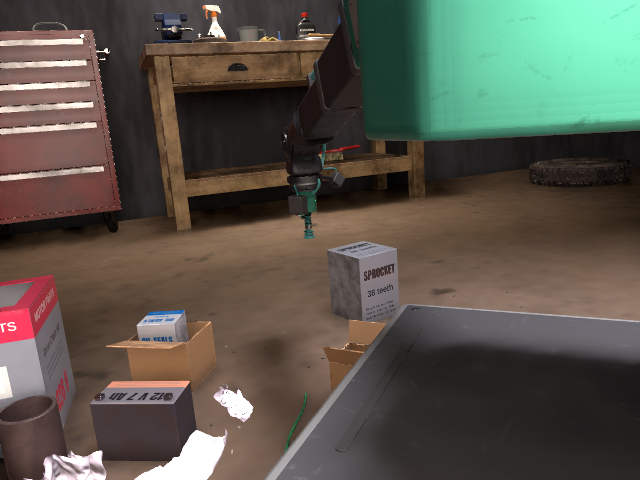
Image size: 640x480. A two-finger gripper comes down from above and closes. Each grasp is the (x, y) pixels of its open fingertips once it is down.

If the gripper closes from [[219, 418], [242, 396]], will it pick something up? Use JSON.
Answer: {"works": true}

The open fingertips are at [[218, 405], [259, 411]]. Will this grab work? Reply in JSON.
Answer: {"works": true}

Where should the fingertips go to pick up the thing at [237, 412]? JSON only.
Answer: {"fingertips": [[215, 417], [252, 402]]}

